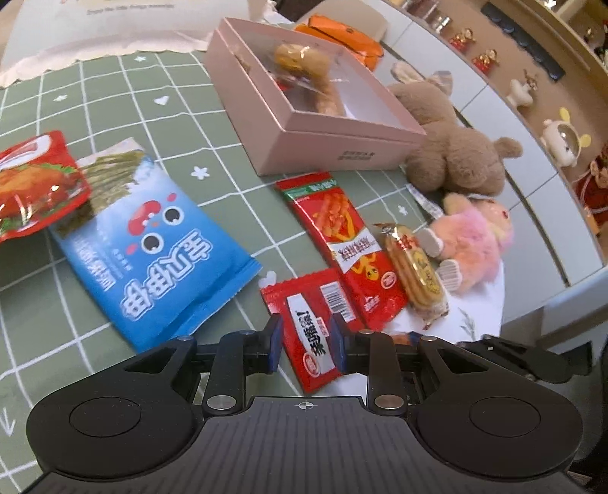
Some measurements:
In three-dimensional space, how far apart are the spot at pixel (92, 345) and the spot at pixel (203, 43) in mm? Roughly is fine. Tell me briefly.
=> Roughly 375 mm in a straight line.
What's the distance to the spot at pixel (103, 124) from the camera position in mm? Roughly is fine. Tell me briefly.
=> It's 176 mm away.
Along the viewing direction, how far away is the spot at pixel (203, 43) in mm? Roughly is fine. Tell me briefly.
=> Approximately 290 mm.
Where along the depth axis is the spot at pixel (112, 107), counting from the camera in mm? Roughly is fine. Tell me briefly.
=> 187 mm or so.
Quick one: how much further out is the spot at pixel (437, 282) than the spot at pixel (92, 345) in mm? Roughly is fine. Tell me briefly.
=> It's 117 mm deeper.
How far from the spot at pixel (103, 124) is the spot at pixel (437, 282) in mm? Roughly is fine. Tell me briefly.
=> It comes to 321 mm.
